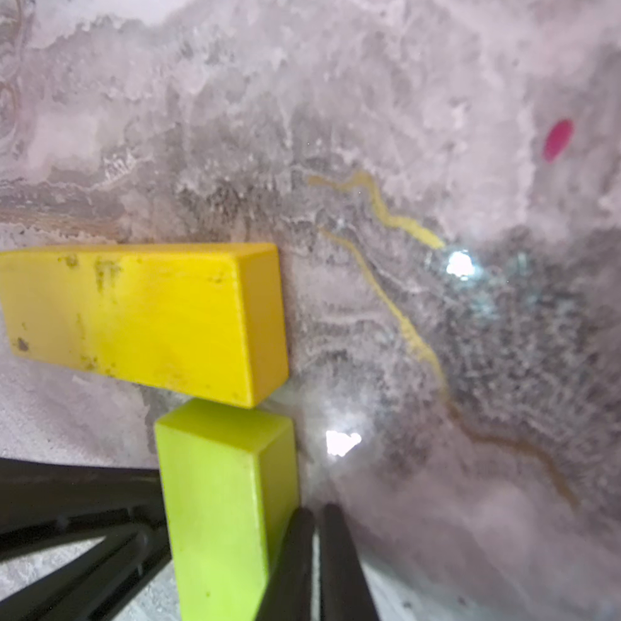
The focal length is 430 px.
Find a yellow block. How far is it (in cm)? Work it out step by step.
Position in the image: (166, 317)
Edges: (139, 245), (140, 382)
Apparent size = √((140 - 139)² + (382 - 245)²) = 137 px
True size ≈ 2.9 cm
Distance = focal length · true size / apparent size = 430 · 2.9 / 137 = 9.1 cm
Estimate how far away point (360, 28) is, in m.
0.072
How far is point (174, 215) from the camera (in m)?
0.101
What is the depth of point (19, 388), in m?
0.157
